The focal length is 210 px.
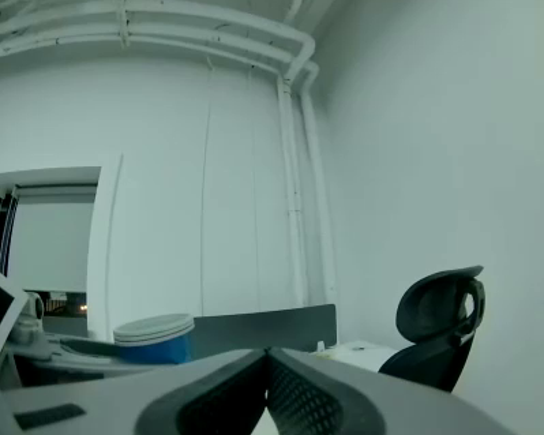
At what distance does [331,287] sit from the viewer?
3.671 ft

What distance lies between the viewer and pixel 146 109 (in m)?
1.15

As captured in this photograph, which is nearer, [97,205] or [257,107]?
[97,205]

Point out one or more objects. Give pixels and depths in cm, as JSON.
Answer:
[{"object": "black office chair", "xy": [436, 322], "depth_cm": 36.9}]

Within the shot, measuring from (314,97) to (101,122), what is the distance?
1618mm

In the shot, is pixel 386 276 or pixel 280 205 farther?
pixel 280 205

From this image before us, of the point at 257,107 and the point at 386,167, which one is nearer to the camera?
the point at 386,167

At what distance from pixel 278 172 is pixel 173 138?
67.5cm

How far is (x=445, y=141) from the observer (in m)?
0.78

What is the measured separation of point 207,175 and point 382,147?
39.82 inches

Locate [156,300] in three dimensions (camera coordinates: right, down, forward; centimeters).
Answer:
(-55.8, 38.3, 85.6)

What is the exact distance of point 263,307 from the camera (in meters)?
1.04

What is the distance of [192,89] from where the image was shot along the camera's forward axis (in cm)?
132.0

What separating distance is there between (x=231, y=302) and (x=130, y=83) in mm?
1577

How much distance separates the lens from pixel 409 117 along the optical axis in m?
0.95

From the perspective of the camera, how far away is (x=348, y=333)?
1.06 metres

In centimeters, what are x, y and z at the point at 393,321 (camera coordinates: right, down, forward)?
(64.2, 52.2, 90.1)

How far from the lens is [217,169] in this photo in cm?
119.1
